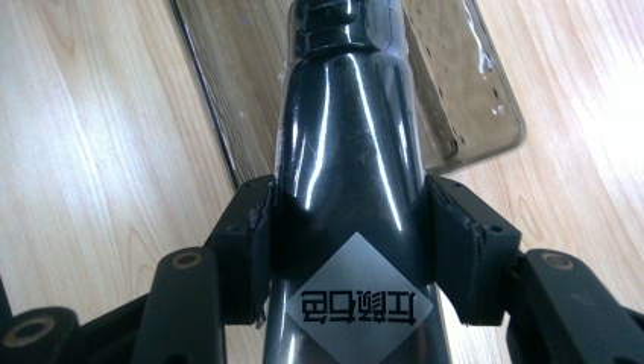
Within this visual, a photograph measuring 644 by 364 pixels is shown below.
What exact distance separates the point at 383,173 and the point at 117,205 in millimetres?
230

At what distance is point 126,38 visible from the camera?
0.813ft

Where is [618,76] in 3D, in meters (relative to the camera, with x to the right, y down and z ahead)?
(0.227, -0.080, 0.250)

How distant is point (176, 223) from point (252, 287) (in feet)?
0.627

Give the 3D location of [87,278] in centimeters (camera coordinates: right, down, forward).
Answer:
(-17.1, 7.1, 23.9)

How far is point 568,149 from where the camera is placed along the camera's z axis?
24.8cm

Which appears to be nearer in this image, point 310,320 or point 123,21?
point 310,320

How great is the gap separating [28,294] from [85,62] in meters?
0.176

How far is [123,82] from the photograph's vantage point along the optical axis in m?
0.246

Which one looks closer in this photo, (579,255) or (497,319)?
(497,319)

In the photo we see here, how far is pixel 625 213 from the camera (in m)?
0.246

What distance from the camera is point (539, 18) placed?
0.827ft

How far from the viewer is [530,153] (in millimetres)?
248

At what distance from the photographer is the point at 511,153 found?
0.811 ft

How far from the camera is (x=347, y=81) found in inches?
3.36

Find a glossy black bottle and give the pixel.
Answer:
(345,152)

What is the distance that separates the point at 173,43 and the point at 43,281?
0.656 feet
